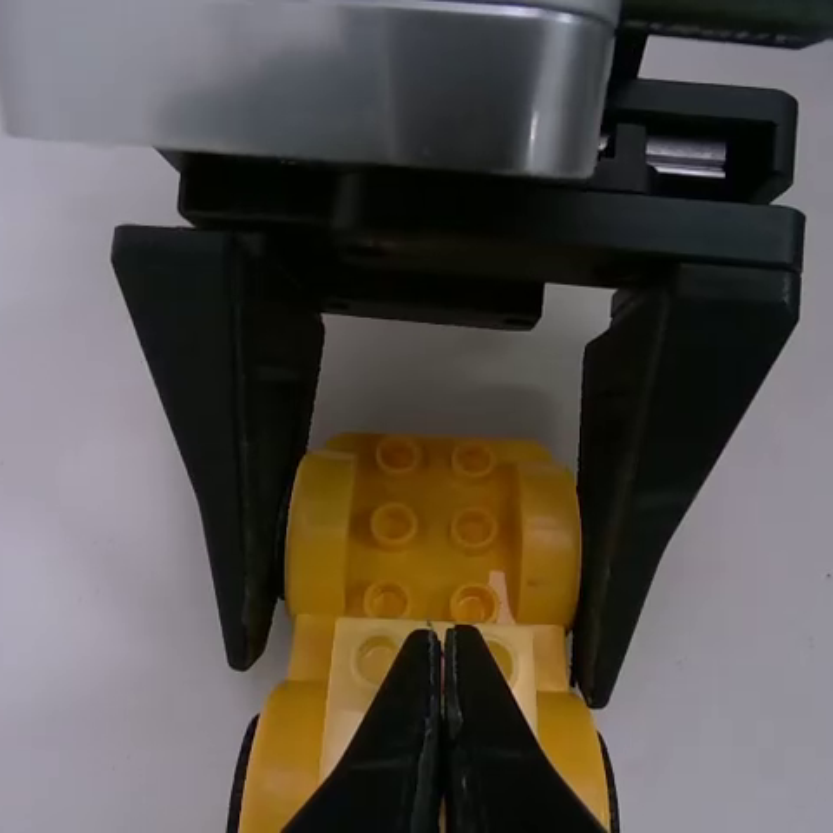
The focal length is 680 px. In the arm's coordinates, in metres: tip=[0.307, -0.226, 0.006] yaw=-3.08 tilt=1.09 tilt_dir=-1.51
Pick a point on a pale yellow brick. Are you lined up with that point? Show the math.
Pale yellow brick: pixel (370, 667)
Going straight down, the gripper lands at: (438, 737)
Offset right in the picture ≈ -0.010 m
Offset up in the picture ≈ 0.002 m
Picture right, in the arm's axes = (cos(yaw), sin(yaw)) = (cos(-3.08), sin(-3.08)) = (-0.998, -0.062)
Picture up, in the arm's axes = (-sin(yaw), cos(yaw)) = (0.062, -0.998)
Move = offset right × picture right + offset up × picture up = -0.010 × (-0.998, -0.062) + 0.002 × (0.062, -0.998) = (0.010, -0.001) m
New position = tip + move = (0.307, -0.226) + (0.010, -0.001) = (0.317, -0.227) m
Length of the move = √(0.010² + (-0.001)²) = 0.010 m
Lined up (within 0.02 m)? 0.010 < 0.02, so yes
